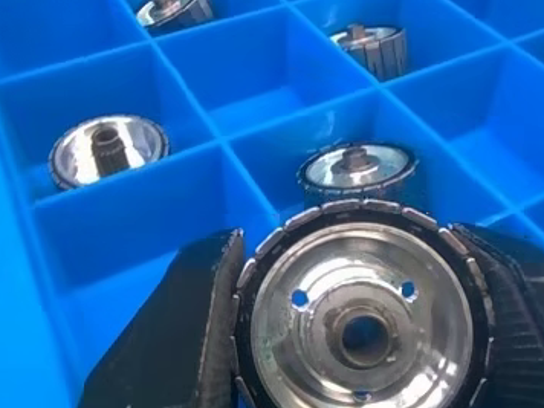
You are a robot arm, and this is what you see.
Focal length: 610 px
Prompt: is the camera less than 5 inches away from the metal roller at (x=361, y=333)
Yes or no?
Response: yes

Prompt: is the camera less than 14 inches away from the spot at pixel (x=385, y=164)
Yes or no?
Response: yes

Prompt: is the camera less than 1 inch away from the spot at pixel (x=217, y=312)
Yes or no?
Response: no

